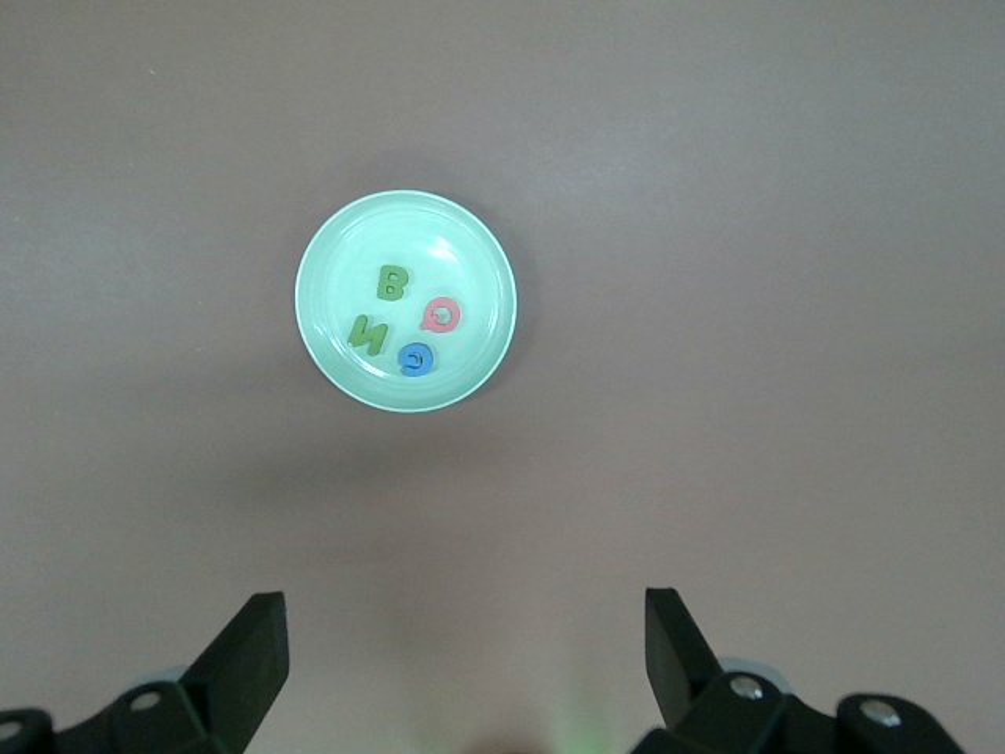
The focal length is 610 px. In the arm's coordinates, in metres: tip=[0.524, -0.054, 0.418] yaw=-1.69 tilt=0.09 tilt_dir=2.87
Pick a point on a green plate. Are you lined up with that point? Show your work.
Green plate: at (338, 336)
Going straight down, the gripper lands at: (495, 357)
Offset right in the picture ≈ -0.146 m
Offset up in the picture ≈ 0.019 m
Picture right, in the arm's axes = (cos(yaw), sin(yaw)) = (cos(-1.69), sin(-1.69)) = (-0.119, -0.993)
Picture up, in the arm's axes = (-sin(yaw), cos(yaw)) = (0.993, -0.119)
Move = offset right × picture right + offset up × picture up = -0.146 × (-0.119, -0.993) + 0.019 × (0.993, -0.119) = (0.036, 0.143) m
Target = tip + move = (0.524, -0.054) + (0.036, 0.143) = (0.560, 0.089) m
Length of the move = √(0.036² + 0.143²) = 0.147 m
Lined up (within 0.02 m)? 0.147 ≥ 0.02, so no
